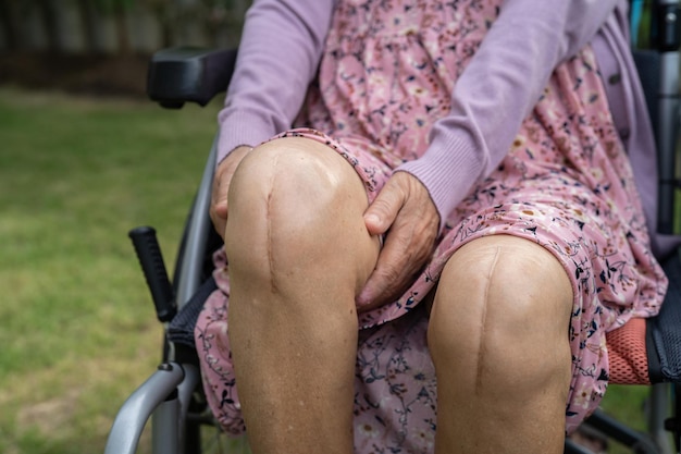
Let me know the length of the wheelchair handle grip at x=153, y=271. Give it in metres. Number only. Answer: 0.10
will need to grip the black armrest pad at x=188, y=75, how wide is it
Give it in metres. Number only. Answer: 0.06
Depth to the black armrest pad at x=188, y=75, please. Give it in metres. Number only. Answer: 1.39
